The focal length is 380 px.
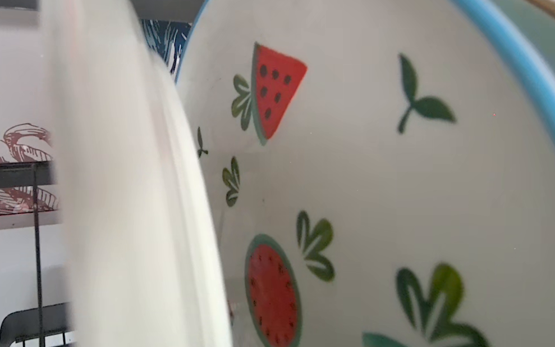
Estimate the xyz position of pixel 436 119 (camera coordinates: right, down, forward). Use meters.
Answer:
(0.029, -0.010, 0.079)

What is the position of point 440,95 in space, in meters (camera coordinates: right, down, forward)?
(0.029, -0.014, 0.077)

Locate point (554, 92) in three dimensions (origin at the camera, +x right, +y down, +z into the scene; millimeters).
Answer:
(38, -11, 64)

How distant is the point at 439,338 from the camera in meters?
0.089

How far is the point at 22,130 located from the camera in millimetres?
366

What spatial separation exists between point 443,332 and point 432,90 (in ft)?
0.153

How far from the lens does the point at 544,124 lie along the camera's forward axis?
6.5 cm

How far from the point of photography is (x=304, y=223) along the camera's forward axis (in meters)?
0.122

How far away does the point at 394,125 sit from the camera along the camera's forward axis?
0.088 meters

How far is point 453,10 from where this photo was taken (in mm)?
71

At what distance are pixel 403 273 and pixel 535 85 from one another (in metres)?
0.045

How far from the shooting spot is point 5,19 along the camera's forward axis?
287mm

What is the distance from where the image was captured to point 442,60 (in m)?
0.075

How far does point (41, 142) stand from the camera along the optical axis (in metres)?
0.386
